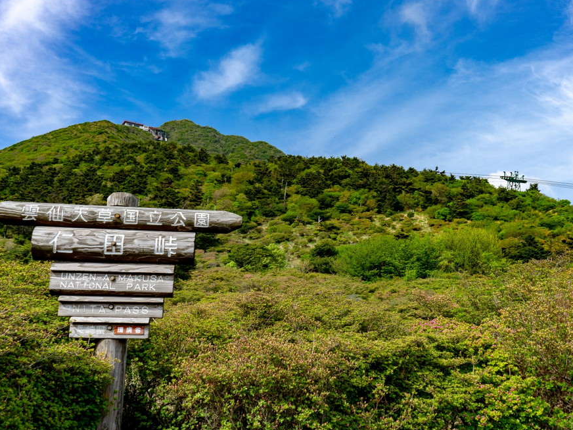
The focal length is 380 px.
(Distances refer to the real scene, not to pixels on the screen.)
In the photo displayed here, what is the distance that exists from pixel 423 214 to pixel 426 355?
1670 inches

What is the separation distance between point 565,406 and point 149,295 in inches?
320

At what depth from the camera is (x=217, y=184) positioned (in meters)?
56.7

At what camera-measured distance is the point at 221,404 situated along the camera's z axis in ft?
20.7

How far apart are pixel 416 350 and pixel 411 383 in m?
0.70

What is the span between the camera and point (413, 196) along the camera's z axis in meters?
52.0

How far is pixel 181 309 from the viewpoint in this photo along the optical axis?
440 inches

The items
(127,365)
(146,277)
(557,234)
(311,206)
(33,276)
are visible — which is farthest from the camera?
(311,206)

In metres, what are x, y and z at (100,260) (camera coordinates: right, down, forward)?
(-2.18, 0.54, 4.73)

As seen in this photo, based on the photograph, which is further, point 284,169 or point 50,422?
point 284,169

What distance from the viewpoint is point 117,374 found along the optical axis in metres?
4.98

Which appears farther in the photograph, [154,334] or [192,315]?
[192,315]

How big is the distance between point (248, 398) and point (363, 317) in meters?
5.14

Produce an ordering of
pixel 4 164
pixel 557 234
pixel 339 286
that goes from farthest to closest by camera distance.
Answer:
pixel 4 164
pixel 557 234
pixel 339 286

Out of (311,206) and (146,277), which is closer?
(146,277)

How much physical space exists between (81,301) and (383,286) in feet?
73.2

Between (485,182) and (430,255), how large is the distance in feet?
111

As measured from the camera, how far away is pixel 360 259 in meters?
33.1

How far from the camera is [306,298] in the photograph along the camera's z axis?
42.2 ft

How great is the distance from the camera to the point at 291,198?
54131mm

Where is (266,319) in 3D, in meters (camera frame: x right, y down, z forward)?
(-0.52, 2.86, 10.44)

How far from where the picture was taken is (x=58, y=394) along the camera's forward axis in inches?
207

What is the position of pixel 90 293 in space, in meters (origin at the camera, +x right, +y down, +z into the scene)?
(-2.29, 0.93, 4.72)
